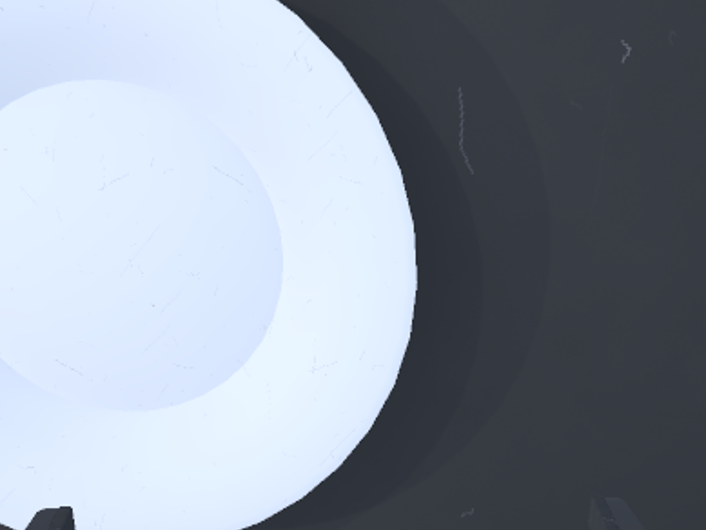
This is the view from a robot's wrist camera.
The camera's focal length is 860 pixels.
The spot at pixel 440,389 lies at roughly twenty-six centimetres from the camera.
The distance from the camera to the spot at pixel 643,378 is twenty-five centimetres.
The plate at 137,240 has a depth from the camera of twenty-five centimetres.
